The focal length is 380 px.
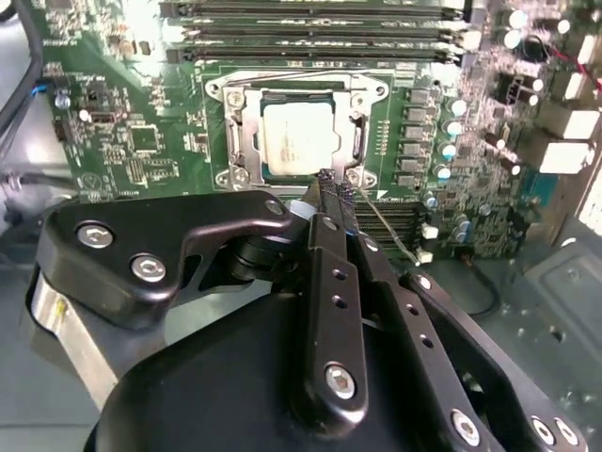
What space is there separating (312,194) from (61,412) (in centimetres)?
17.7

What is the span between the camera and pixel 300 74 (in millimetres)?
205

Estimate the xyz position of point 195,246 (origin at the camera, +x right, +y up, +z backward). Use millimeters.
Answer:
(-24, -5, -88)

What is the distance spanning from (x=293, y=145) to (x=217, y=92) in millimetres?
51

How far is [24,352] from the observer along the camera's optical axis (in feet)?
0.682

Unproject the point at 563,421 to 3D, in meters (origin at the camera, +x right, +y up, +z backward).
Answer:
(0.060, -0.044, -0.083)

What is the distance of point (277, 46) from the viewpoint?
7.76 inches

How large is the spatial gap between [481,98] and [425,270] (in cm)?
11.8

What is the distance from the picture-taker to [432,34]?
19.4 cm

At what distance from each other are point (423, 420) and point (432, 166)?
19.4 centimetres

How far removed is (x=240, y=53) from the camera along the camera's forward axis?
0.652 ft

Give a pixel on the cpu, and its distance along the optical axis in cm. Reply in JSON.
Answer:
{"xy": [299, 137], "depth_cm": 21.5}

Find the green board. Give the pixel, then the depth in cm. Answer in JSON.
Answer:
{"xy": [142, 141], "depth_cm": 22.5}

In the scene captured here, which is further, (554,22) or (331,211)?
(554,22)

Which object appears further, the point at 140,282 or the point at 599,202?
the point at 599,202

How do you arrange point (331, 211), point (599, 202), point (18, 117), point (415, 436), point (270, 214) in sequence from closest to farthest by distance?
point (415, 436)
point (270, 214)
point (331, 211)
point (18, 117)
point (599, 202)

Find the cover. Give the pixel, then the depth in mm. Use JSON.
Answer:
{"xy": [246, 132], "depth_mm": 216}

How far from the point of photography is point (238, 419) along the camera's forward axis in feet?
0.185

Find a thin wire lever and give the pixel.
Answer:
(395, 237)

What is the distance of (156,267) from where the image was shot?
0.071 meters

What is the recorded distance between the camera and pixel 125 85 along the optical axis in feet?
0.683
